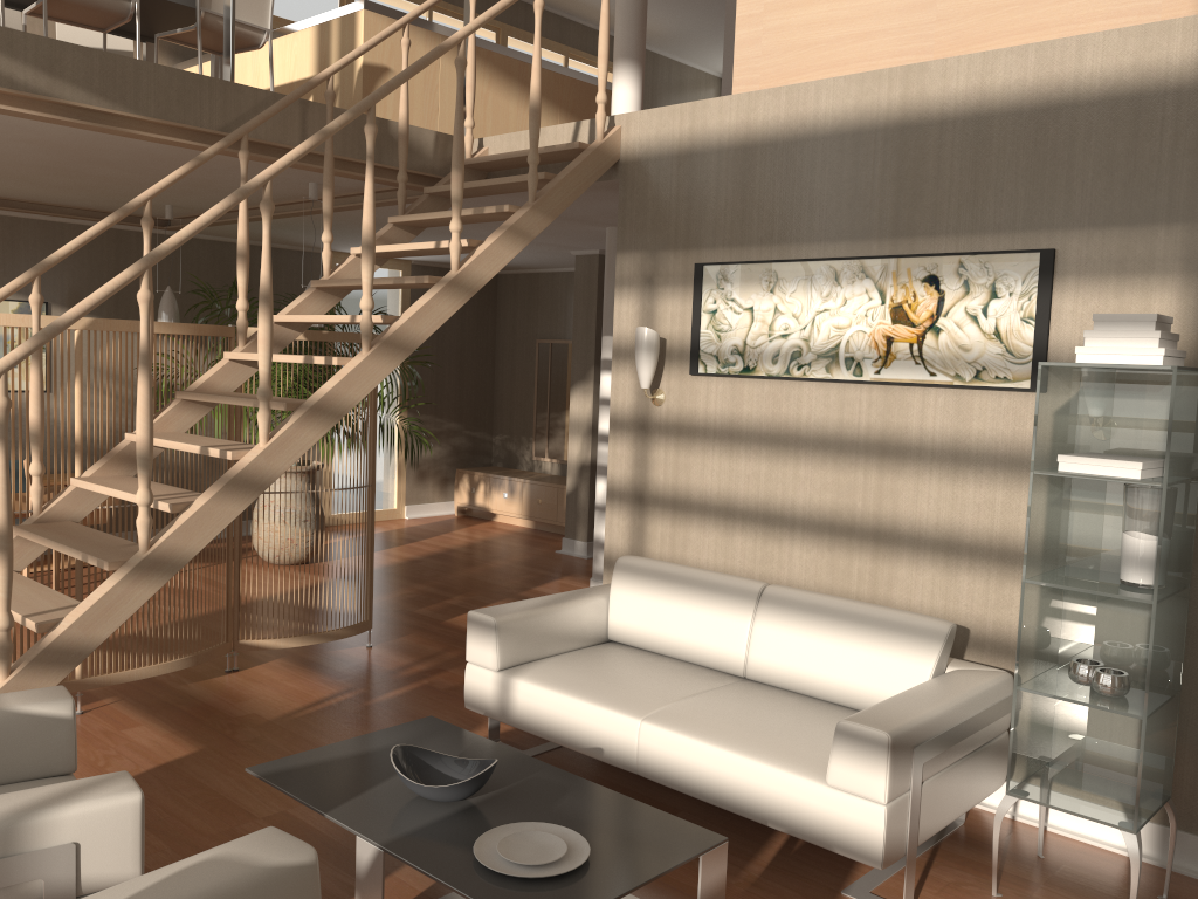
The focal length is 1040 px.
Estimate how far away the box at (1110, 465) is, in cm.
300.6
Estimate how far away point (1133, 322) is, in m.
2.943
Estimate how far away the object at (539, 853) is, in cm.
262.2
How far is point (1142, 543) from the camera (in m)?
2.934
